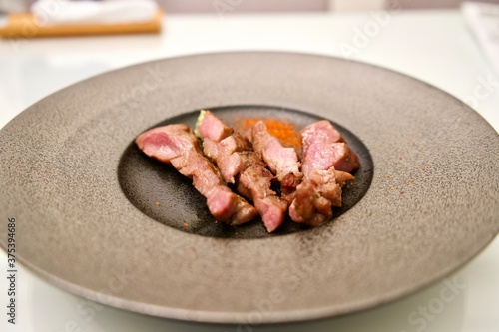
Measured from the camera, is point column 402, row 236 farther than the grilled meat slice located at column 196, row 169? Write 1 for yes and 0 for no.
Answer:
0
Given 15 cm, is the shallow plate depression located at column 192, row 205 nearer the camera than that? Write 1 for yes and 0 for no.
Answer:
0
Estimate depth: the seared meat piece located at column 242, row 167.
Answer:
Approximately 38.0 cm.
Would you say point column 25, row 142 lies more than 18 cm from where the camera is? Write 1 for yes and 0 for no.
Answer:
1
Depth-wise, which is further back, point column 186, row 98 or point column 28, row 201?
Answer:
Point column 186, row 98.
